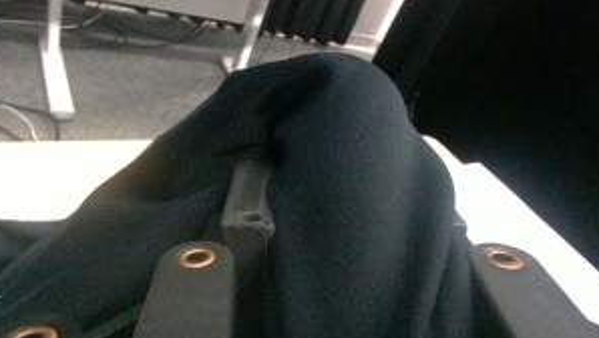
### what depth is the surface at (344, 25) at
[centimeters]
~267.2 cm.

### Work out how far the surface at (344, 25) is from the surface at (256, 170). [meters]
~2.728 m.

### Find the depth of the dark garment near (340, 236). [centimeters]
~7.8 cm.

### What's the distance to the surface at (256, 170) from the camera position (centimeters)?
~10.2 cm.

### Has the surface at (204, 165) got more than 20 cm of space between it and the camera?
No.

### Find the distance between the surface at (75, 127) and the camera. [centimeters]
~133.3 cm.

